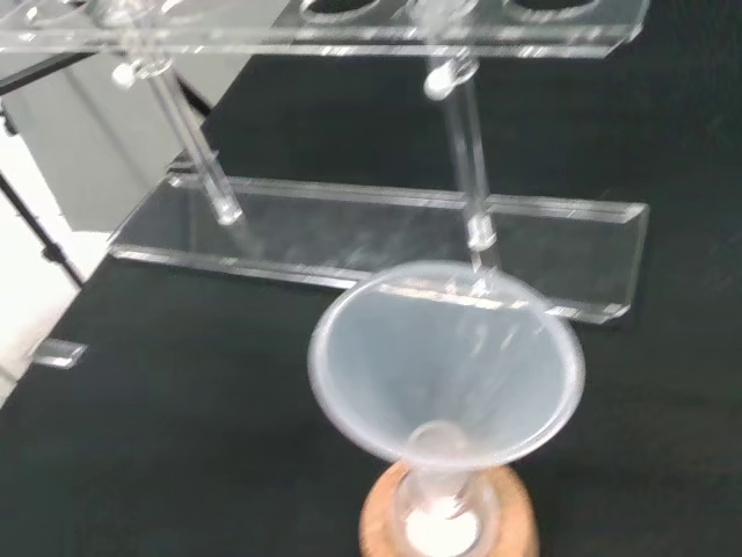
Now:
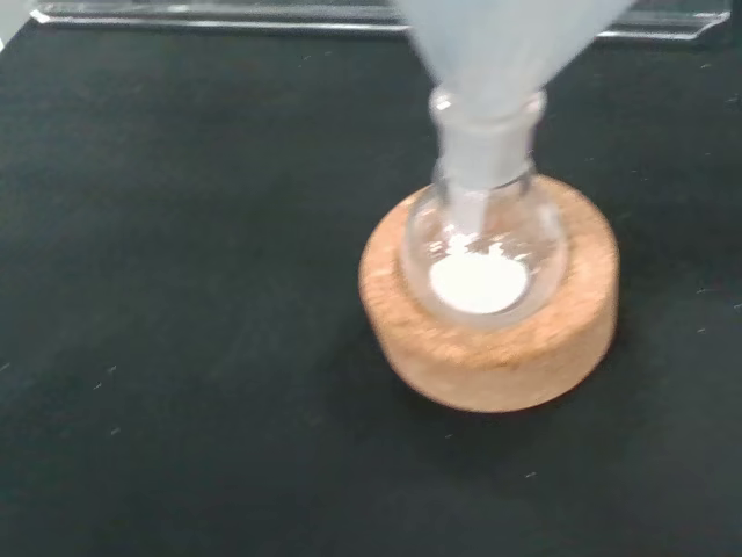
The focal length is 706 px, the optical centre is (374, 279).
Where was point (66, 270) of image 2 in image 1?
[144, 492]
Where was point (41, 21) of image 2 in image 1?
[116, 257]
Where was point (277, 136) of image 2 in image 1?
[301, 381]
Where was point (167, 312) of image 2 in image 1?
[220, 534]
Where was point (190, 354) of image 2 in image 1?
out of view
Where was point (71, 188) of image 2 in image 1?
[145, 417]
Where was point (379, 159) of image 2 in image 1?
hidden
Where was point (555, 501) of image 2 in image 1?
out of view
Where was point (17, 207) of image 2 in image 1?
[104, 432]
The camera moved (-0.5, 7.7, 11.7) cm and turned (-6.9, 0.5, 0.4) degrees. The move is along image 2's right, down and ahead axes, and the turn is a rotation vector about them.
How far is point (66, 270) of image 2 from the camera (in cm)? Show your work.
Match in image 1: (144, 492)
Lens distortion: small
With the camera's turn undone = (144, 492) rotated by (6.9, -0.5, -0.4) degrees = (145, 404)
Parallax in y = 404 − 270 = 134 px
Pixels from centre = 404 − 279 = 125 px
Depth = (focal length × move down − pixels from centre × move ahead) / parallax = (706 × 7.7 − 125 × 11.7) / 134 = (5436.2 − 1462.5) / 134 = 3973.7 / 134 = 29.7 cm
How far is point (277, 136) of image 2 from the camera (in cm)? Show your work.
Match in image 1: (301, 381)
Lens distortion: small
With the camera's turn undone = (301, 381) rotated by (6.9, -0.5, -0.4) degrees = (296, 296)
Parallax in y = 296 − 136 = 160 px
Pixels from centre = 296 − 279 = 17 px
Depth = (focal length × move down − pixels from centre × move ahead) / parallax = (706 × 7.7 − 17 × 11.7) / 160 = (5436.2 − 198.9) / 160 = 5237.3 / 160 = 32.7 cm
